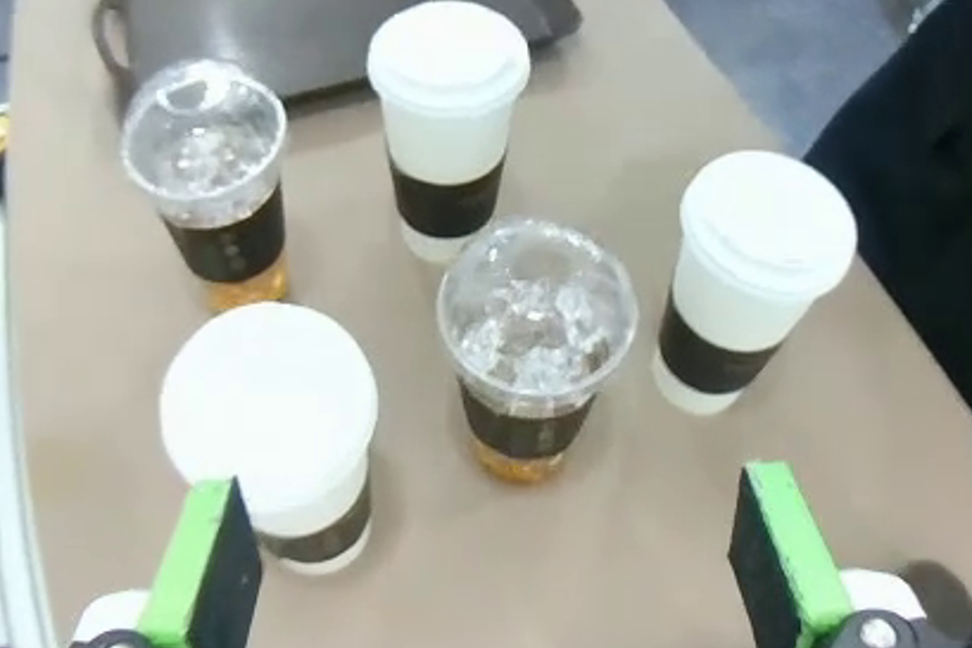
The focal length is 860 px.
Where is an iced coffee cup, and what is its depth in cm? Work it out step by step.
Pixel: (533, 300)
Edges: (441, 297), (601, 390)
Size in pixels = √((601 − 441)² + (390 − 297)²) = 185 px
Real size ≈ 8.4 cm
Distance from the camera = focal length × real size ÷ size in pixels = 860 × 8.4 ÷ 185 = 39.0 cm
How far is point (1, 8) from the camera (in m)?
1.954
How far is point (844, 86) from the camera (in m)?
2.168
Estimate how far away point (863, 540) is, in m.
0.486
